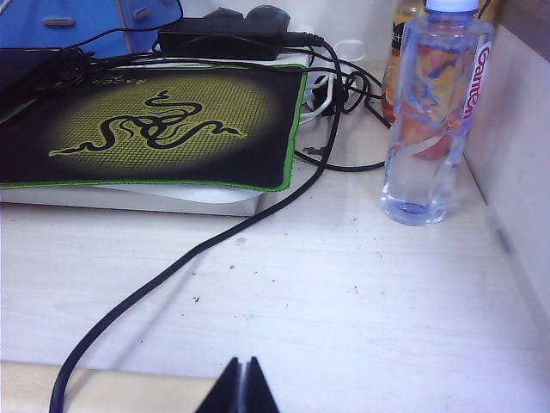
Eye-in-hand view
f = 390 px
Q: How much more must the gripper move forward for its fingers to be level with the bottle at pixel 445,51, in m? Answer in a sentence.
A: The gripper's remaining advance to be level with the bottle at pixel 445,51 is 0.207m.
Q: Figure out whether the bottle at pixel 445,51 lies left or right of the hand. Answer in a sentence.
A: The lateral correction needed for the bottle at pixel 445,51 is to the right.
